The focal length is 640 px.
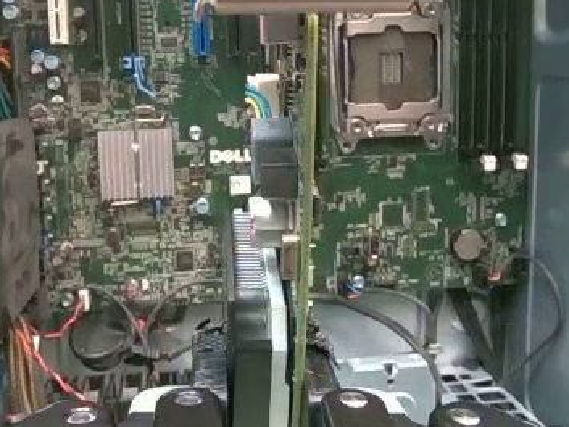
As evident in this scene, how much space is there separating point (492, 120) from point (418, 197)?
67 millimetres

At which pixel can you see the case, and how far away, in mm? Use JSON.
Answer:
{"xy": [150, 36], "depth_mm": 362}

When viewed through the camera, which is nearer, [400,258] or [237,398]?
[237,398]

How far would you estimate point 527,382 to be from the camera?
443mm

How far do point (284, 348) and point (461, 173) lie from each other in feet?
1.029

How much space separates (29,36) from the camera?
34.7cm

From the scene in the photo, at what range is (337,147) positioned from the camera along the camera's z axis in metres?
0.396

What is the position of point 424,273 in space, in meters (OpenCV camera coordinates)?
(0.090, 0.038, 0.425)

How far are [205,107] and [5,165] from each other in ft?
0.426

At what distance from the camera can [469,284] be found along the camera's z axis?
1.418 ft

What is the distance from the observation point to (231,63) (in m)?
0.373

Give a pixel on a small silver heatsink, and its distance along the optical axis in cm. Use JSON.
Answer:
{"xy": [134, 161], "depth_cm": 37.1}

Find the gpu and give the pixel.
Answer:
[307, 216]

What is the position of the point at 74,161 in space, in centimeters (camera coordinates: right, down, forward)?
(-12.5, -3.1, 36.9)

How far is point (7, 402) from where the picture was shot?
0.298 meters

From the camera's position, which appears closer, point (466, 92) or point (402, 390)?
point (402, 390)

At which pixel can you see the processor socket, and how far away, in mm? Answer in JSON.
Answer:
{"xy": [392, 70], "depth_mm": 390}

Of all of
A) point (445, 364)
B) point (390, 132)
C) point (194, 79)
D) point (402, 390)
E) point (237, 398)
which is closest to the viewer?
point (237, 398)

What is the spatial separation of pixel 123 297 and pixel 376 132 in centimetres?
18.6

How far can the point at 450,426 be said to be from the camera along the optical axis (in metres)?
0.102

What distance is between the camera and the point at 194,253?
394 millimetres
